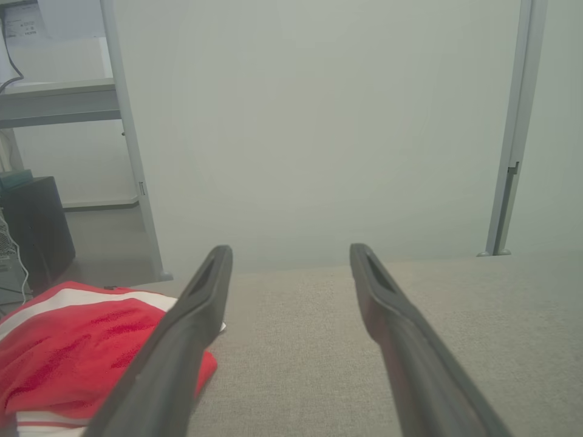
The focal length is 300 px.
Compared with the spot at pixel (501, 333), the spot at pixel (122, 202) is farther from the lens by 91.8 inches.
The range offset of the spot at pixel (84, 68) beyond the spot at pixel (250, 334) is 77.7 inches.
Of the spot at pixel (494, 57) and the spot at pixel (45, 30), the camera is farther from the spot at pixel (45, 30).
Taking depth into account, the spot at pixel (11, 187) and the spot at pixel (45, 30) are 26.6 inches apart.
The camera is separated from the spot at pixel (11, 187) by 45.7 inches.
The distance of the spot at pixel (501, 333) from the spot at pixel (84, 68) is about 119.0 inches.
